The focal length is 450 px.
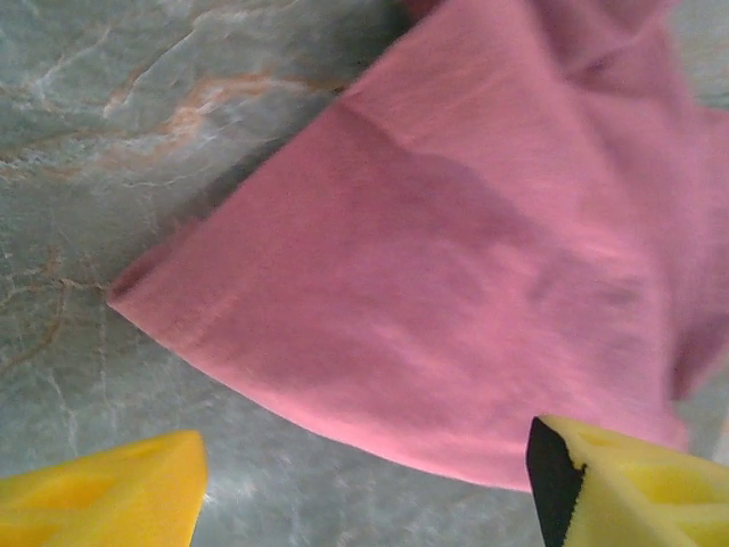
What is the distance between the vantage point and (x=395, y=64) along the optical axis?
0.11 metres

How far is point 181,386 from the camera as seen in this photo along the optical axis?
0.13m

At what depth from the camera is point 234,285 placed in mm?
114

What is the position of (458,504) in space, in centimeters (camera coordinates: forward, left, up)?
(22.2, -5.0, -11.5)

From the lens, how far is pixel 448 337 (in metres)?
0.14

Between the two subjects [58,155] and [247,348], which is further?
[247,348]

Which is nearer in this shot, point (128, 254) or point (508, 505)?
point (128, 254)

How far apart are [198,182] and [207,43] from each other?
0.115ft

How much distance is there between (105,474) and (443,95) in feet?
0.37

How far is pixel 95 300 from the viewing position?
0.11 meters

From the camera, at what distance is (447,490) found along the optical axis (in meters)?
0.21

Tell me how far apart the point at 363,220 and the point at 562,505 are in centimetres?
8.4

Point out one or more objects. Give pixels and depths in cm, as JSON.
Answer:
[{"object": "t-shirt", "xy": [456, 262], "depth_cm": 13.9}]

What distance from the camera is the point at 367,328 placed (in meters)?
0.13

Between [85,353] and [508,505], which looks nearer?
[85,353]

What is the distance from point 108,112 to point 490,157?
99 millimetres

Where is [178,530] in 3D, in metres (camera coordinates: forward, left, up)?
(0.080, 0.033, -0.046)

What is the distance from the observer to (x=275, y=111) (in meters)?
0.13
